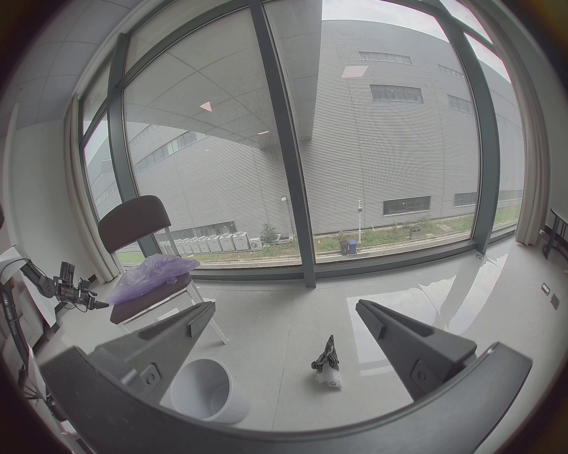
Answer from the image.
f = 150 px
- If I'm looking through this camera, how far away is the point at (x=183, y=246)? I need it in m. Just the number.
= 1.228
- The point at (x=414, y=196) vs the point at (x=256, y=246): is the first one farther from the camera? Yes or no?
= no
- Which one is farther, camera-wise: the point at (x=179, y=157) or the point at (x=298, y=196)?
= point at (x=179, y=157)
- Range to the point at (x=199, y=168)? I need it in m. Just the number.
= 0.933
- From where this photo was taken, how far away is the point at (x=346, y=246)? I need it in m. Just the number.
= 0.954
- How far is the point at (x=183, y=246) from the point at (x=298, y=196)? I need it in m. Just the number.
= 1.128
